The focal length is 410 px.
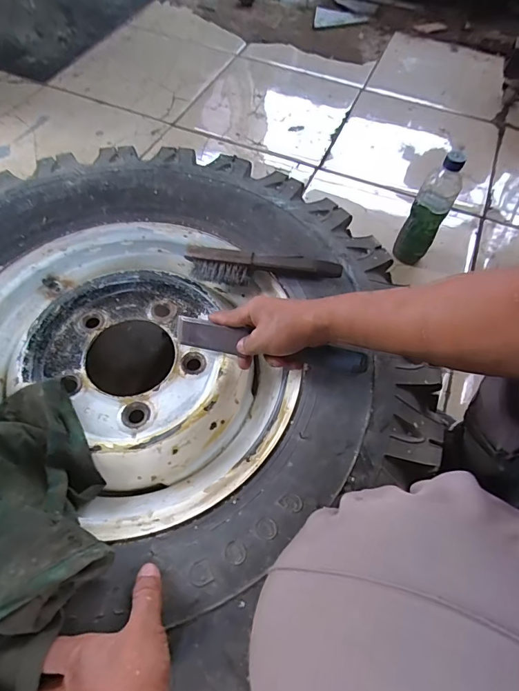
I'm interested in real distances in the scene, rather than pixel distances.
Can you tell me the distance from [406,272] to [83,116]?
909mm

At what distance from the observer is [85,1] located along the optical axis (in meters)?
1.349

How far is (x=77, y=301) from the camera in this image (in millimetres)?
566

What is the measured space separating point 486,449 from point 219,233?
461 mm

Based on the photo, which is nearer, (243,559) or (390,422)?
(243,559)

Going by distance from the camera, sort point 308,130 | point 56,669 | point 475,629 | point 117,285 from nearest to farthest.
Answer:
point 475,629 < point 56,669 < point 117,285 < point 308,130

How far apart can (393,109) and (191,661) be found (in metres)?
1.397

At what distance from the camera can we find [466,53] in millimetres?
1269

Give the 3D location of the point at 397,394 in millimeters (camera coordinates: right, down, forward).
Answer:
(159, 56, 469)

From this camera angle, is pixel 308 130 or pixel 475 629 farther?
pixel 308 130

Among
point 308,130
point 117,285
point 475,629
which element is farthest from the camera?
point 308,130

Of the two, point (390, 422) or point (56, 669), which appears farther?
point (390, 422)

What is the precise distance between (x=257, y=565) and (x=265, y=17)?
1.636 m

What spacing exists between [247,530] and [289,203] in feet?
1.497

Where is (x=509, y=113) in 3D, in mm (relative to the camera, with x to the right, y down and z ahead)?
(690, -640, 1123)

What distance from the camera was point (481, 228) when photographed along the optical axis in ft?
3.005

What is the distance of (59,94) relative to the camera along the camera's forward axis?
1087mm

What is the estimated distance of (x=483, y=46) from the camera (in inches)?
51.16

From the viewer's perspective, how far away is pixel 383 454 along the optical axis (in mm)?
431

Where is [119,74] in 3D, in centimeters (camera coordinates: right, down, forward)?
(-39.7, -76.9, 115.6)

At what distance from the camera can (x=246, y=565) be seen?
0.368 meters

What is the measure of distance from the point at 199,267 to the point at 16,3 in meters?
1.731

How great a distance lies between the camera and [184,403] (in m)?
0.506
